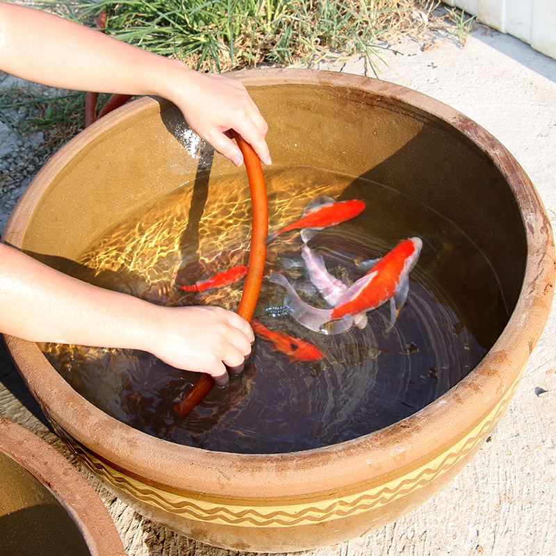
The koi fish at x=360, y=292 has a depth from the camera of one hundred two centimetres.
